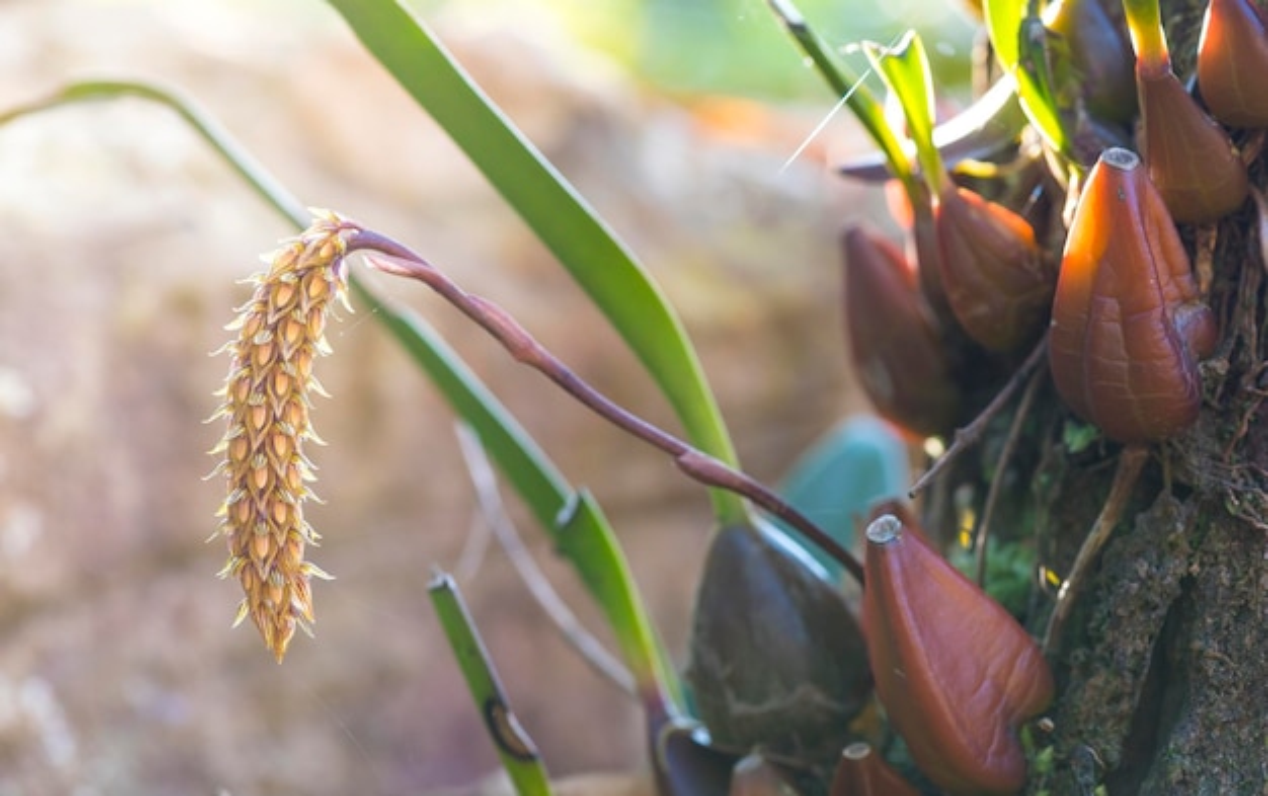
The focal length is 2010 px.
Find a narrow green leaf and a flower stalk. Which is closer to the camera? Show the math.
Narrow green leaf: pixel (541, 499), depth ≈ 28.0 cm
Flower stalk: pixel (586, 393), depth ≈ 23.7 cm
Compare the depths: 23.7 < 28.0
Closer to the camera: flower stalk
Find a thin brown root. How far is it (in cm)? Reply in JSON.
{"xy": [1001, 472], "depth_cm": 25.8}
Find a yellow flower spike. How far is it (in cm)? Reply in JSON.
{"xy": [278, 430], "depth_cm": 20.9}
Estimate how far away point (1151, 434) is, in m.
0.23
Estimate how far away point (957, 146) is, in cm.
26.1
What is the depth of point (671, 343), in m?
0.26
